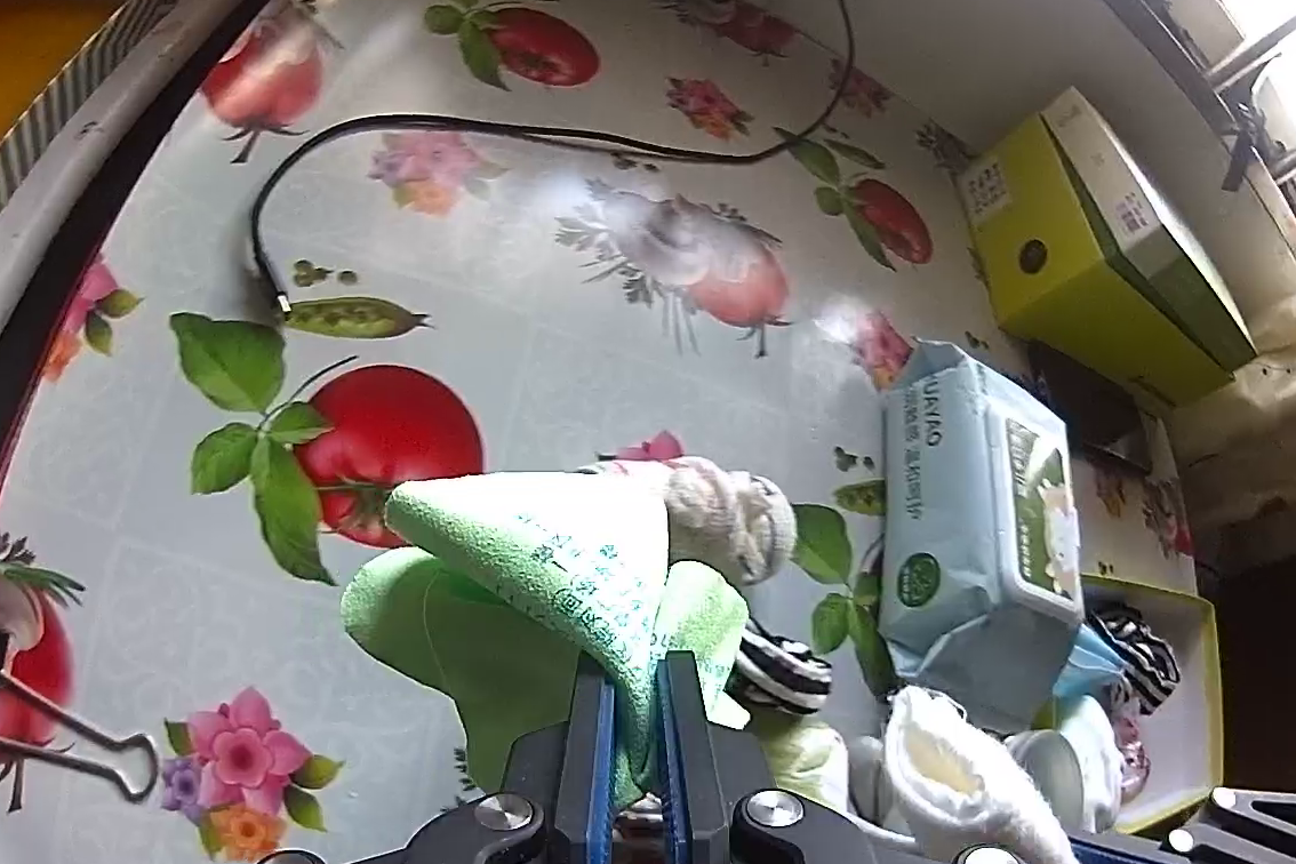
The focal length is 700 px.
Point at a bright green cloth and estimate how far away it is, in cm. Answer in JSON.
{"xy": [520, 570], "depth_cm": 11.8}
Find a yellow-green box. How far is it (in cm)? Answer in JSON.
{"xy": [1092, 265], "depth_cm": 35.8}
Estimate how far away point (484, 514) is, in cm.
12.3
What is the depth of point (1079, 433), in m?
0.42
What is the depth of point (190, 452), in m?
0.21
